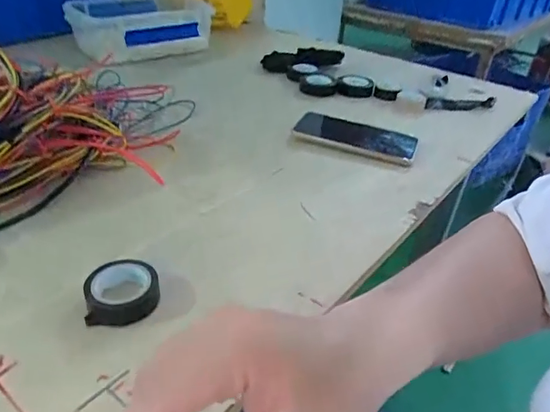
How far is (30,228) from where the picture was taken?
41.4cm

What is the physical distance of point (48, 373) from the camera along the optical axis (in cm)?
30.4

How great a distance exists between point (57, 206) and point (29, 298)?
12.0 centimetres

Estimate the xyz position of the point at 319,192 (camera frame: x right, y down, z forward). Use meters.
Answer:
(0.051, -0.015, 0.527)

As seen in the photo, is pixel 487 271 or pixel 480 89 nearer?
pixel 487 271

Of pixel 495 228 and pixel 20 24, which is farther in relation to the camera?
pixel 20 24

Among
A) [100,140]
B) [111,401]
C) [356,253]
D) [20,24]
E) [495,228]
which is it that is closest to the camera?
[111,401]

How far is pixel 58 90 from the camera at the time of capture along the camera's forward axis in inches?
17.77

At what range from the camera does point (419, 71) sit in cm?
95.0

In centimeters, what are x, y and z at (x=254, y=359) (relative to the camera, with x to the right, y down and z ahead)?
(-0.8, 6.1, 18.3)

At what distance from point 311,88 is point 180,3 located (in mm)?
357

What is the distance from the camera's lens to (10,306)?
346 mm

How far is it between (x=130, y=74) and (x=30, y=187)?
16.93 inches

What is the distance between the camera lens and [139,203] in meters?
0.482

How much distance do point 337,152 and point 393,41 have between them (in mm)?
1477

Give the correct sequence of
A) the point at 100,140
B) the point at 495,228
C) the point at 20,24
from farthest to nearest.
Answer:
1. the point at 20,24
2. the point at 100,140
3. the point at 495,228

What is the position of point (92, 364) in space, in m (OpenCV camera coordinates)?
(-0.124, 0.108, 0.310)

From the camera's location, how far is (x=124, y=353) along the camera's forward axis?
0.317 metres

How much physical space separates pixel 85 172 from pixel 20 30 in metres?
0.548

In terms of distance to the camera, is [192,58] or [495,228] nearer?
[495,228]

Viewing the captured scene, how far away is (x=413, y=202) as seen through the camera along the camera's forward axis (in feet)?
1.701

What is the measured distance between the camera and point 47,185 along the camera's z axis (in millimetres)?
465
